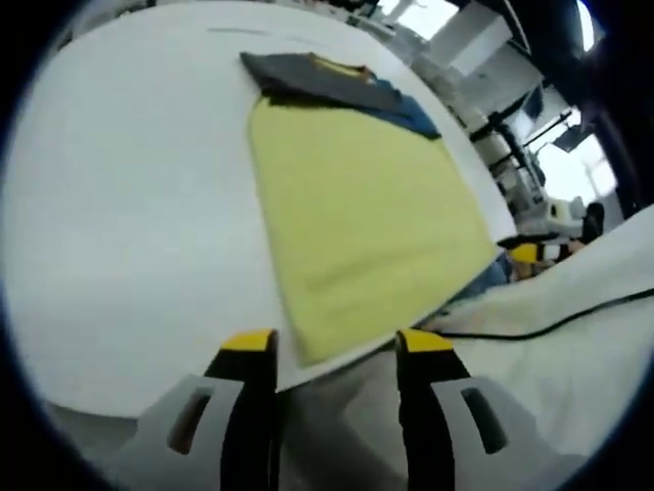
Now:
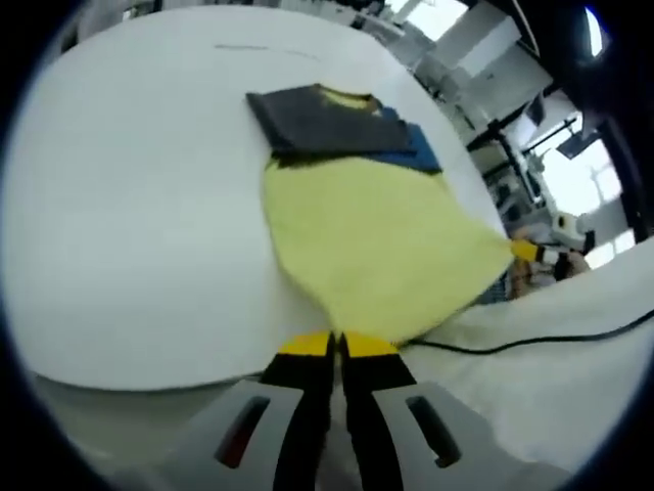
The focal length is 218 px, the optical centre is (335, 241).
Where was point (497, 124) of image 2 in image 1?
[497, 116]
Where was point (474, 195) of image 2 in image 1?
[484, 184]
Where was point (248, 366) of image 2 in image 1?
hidden
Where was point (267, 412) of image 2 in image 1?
on the gripper
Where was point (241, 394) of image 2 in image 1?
on the gripper
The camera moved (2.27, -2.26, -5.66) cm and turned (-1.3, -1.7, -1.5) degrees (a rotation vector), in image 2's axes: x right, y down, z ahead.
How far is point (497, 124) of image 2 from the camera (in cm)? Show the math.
Same point in image 1: (497, 116)
Lens distortion: too large to triangulate
Depth ≈ 59.2 cm
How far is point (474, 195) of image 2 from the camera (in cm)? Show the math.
Same point in image 1: (484, 184)
Lens distortion: too large to triangulate
Depth ≈ 47.5 cm
